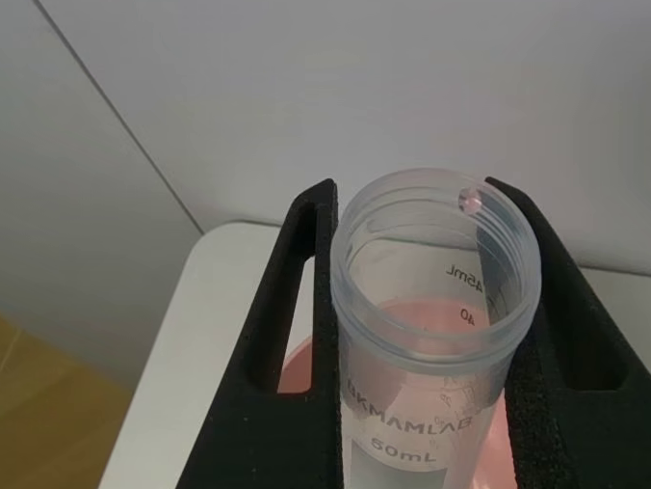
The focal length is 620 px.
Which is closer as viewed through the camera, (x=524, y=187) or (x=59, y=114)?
(x=524, y=187)

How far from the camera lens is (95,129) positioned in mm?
345

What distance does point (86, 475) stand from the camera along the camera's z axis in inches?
43.91

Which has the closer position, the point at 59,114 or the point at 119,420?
the point at 59,114

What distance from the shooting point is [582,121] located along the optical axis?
0.248 m

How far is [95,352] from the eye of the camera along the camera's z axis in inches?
34.74

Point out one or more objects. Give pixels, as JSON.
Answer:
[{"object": "tube", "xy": [430, 333]}]

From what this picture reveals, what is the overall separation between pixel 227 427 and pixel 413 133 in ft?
0.744

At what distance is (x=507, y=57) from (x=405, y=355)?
175 millimetres

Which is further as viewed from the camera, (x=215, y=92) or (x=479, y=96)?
(x=215, y=92)

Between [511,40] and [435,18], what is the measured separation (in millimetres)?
29

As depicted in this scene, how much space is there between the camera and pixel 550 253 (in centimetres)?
10.0

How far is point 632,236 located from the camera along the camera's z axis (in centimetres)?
31.5

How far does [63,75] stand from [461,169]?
0.649 ft

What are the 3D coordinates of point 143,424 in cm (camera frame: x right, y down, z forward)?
(-10.5, 10.4, 37.0)

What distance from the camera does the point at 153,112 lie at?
317mm

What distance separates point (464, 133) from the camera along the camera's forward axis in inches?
10.82

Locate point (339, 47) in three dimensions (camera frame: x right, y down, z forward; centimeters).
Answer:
(0.6, -7.9, 24.6)
